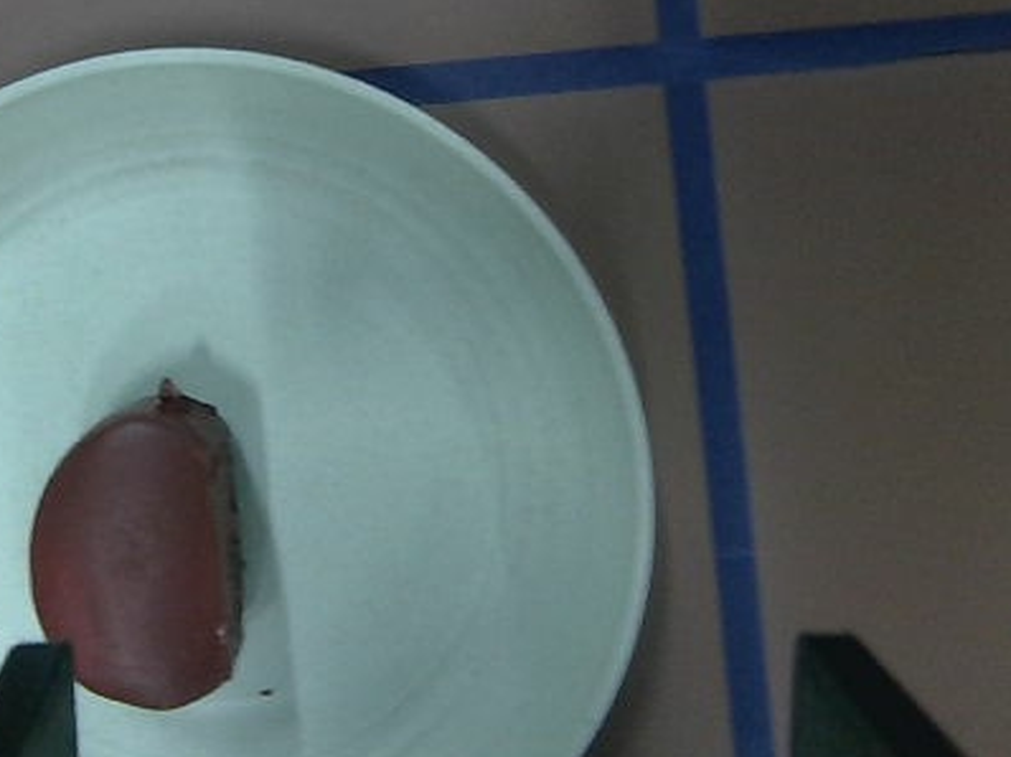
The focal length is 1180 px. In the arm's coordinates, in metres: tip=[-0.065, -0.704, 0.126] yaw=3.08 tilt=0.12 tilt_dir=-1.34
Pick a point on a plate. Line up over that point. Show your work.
Plate: at (252, 227)
Going straight down, the gripper lands at: (405, 489)
Offset right in the image: about -0.035 m
Offset up in the image: about 0.062 m
Image right, in the arm's axes = (cos(yaw), sin(yaw)) = (cos(3.08), sin(3.08)) = (-0.998, 0.062)
Image up, in the arm's axes = (-sin(yaw), cos(yaw)) = (-0.062, -0.998)
Move = offset right * image right + offset up * image up = -0.035 * (-0.998, 0.062) + 0.062 * (-0.062, -0.998) = (0.031, -0.064) m
Target = tip + move = (-0.065, -0.704) + (0.031, -0.064) = (-0.034, -0.768) m
Length of the move = sqrt(0.031^2 + (-0.064)^2) = 0.071 m
Lined up before the move (within 0.02 m)? 0.071 >= 0.02, so no
